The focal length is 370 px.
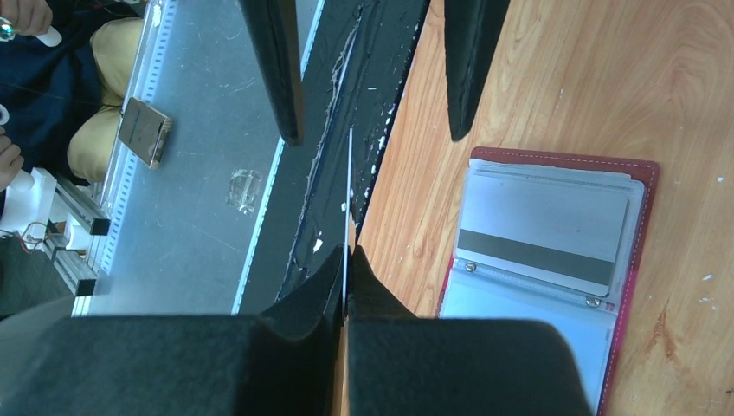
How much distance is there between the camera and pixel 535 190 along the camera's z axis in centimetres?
21.5

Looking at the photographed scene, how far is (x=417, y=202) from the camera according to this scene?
0.924ft

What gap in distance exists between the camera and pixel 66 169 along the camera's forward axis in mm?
895

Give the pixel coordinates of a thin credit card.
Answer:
[349,191]

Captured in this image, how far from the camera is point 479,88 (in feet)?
0.333

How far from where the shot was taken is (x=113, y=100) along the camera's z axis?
911mm

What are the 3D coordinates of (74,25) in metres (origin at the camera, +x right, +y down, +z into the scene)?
(-0.642, -0.400, 0.820)

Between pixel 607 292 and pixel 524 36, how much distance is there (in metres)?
0.169

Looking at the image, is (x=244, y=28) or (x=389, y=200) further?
(x=244, y=28)

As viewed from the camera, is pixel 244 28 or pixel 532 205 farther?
pixel 244 28

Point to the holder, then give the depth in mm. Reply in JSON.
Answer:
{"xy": [636, 225], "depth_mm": 188}

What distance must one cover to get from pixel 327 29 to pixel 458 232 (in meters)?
0.243

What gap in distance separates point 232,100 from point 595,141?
383 mm

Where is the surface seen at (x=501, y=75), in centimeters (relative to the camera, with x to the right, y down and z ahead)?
(9.5, -8.9, 25.5)

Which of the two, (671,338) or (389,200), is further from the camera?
(389,200)

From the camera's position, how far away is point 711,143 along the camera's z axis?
18.5 cm

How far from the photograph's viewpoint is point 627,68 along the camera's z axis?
0.691 ft

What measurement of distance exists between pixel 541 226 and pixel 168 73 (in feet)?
1.875

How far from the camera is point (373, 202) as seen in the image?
1.005ft
